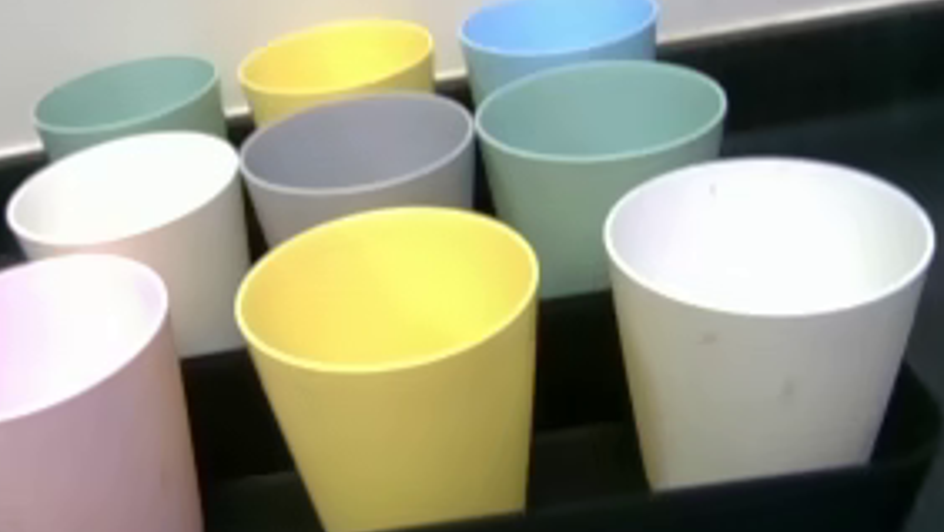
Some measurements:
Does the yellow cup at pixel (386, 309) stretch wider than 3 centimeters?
Yes.
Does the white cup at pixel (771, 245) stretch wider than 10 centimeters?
No.
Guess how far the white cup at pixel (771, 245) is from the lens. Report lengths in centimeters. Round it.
30
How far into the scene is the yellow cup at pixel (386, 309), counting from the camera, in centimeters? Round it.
32
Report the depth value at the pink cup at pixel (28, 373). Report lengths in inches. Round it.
13
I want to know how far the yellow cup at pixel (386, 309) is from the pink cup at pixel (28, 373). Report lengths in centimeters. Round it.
11
